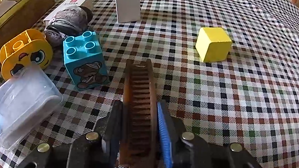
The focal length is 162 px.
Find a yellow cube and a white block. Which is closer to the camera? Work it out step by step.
Yellow cube: at (214, 44), depth ≈ 14.3 cm
White block: at (126, 5), depth ≈ 19.7 cm
Compare the depths: 14.3 < 19.7
Closer to the camera: yellow cube
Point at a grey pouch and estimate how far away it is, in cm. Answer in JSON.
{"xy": [70, 21], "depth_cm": 14.3}
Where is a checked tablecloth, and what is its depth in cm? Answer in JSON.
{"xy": [254, 92], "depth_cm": 13.1}
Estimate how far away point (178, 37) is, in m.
0.19
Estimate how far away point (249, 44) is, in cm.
18.1
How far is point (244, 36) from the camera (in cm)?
19.3
